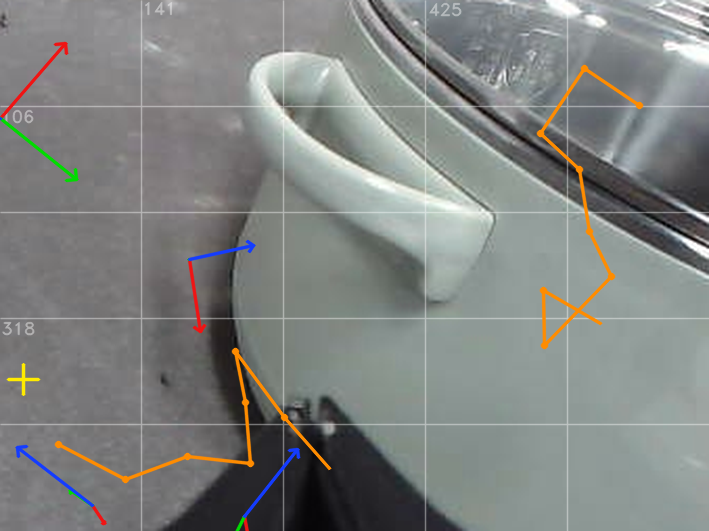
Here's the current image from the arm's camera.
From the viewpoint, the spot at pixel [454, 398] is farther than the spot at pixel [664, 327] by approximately 3 centimetres.
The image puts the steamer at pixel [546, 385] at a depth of 22 centimetres.
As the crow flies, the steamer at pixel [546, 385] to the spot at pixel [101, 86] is 31 centimetres.
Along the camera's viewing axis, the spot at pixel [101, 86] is 45 centimetres out.
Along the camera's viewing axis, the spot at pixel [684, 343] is 20 centimetres out.
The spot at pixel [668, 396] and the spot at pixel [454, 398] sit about 5 centimetres from each other.
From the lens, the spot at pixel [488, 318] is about 22 centimetres away.
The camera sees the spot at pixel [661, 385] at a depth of 21 centimetres.
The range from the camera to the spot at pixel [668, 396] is 21 centimetres.
